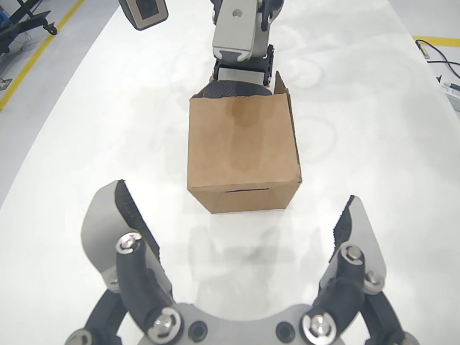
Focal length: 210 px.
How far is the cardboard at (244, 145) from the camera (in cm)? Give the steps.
Physical size ≈ 8.1 cm
Opposite edges: (187, 154), (295, 138)
Size in the image = √((295 − 187)² + (154 − 138)²) = 109 px
Depth = focal length × physical size / size in the image = 210 × 8.1 / 109 = 15.6 cm
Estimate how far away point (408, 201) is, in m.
0.213
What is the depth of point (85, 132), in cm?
27.6
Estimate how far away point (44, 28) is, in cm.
159.2
